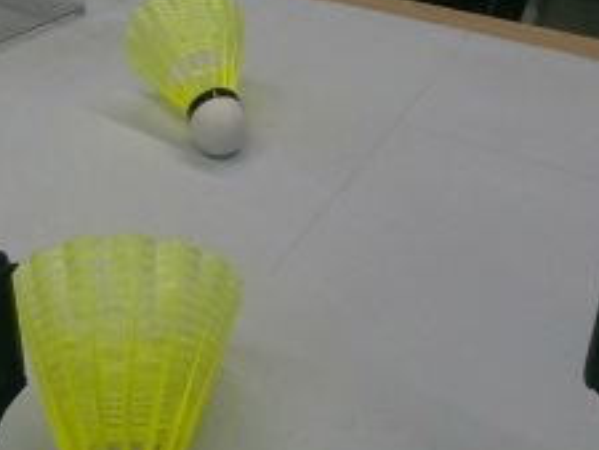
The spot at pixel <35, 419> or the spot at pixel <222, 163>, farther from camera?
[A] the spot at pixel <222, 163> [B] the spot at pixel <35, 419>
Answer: [A]
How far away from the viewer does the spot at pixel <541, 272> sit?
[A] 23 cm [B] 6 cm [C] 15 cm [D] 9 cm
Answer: [A]
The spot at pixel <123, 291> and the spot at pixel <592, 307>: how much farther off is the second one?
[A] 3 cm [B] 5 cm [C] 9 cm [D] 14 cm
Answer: [C]
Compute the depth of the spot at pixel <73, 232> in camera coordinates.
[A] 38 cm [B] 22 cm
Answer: [B]
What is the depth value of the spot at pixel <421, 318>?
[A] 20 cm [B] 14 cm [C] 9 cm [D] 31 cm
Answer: [A]
